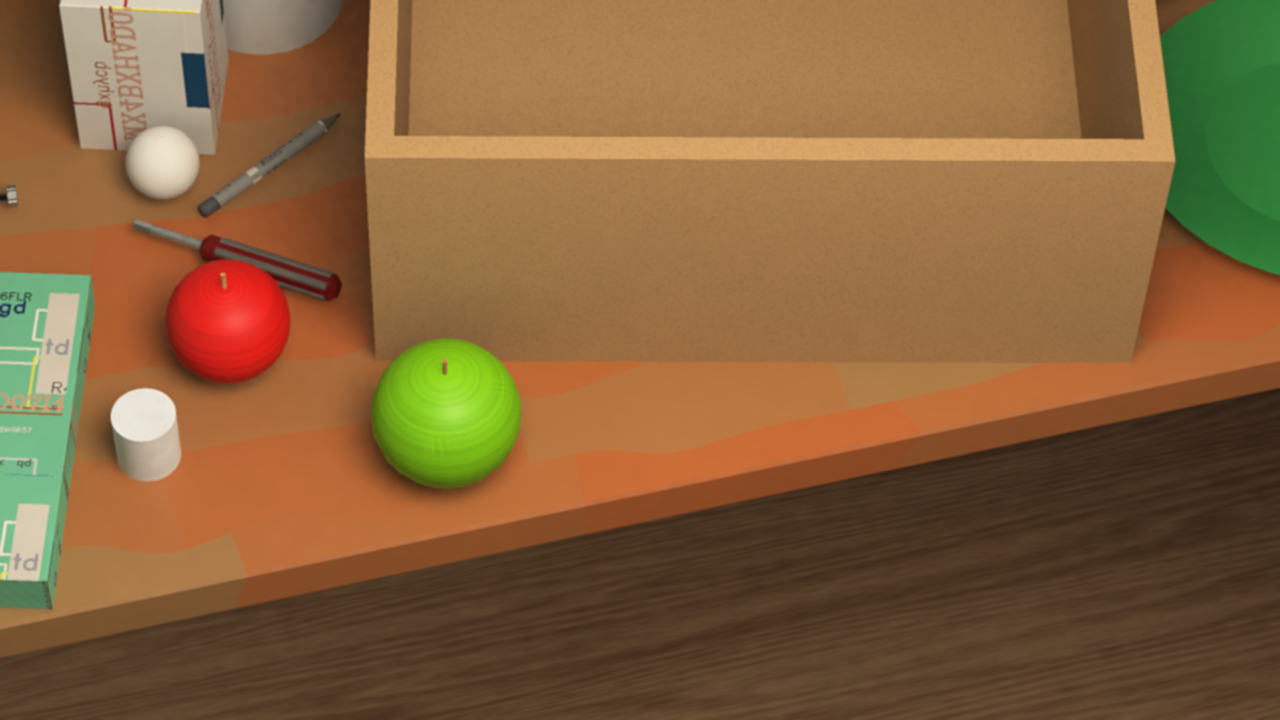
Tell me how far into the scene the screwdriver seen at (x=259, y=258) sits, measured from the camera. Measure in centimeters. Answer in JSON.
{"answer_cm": 201}

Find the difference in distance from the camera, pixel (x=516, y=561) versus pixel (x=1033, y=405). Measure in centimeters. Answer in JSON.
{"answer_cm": 97}

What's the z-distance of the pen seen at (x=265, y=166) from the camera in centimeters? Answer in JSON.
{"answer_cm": 206}

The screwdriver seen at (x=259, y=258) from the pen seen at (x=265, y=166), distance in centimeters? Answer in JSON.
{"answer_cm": 7}

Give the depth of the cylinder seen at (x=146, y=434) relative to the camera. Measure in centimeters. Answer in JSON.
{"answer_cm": 192}

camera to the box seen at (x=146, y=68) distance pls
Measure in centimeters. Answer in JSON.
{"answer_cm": 201}

